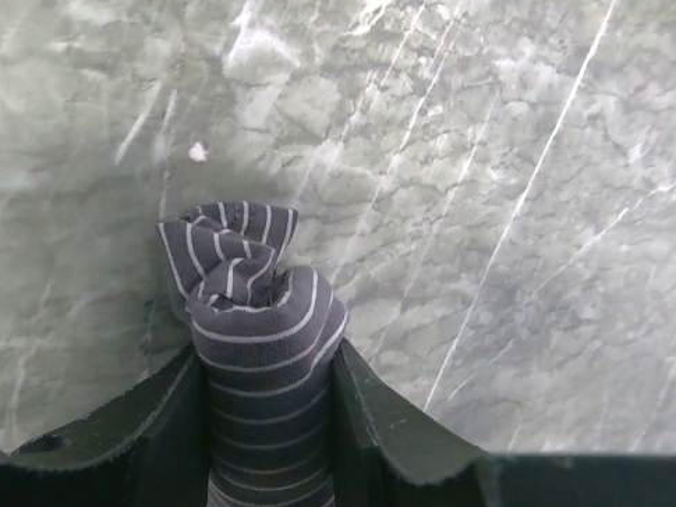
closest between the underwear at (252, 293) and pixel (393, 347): underwear at (252, 293)
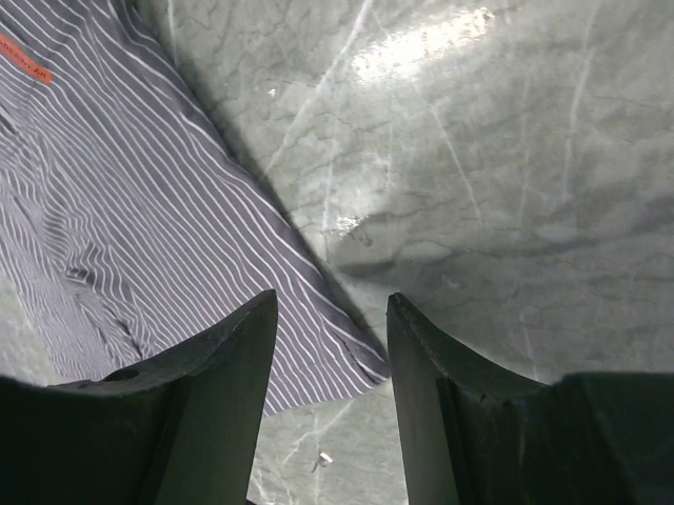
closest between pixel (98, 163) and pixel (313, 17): pixel (313, 17)
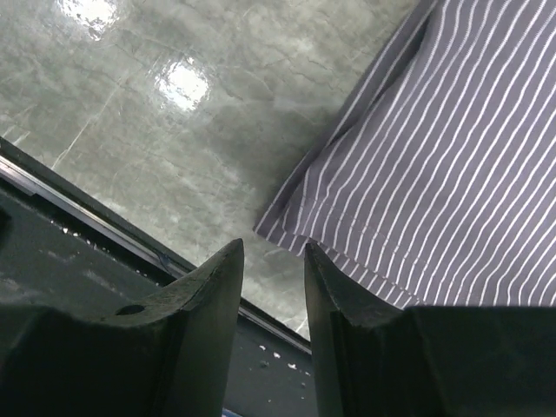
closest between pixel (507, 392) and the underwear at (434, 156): pixel (507, 392)
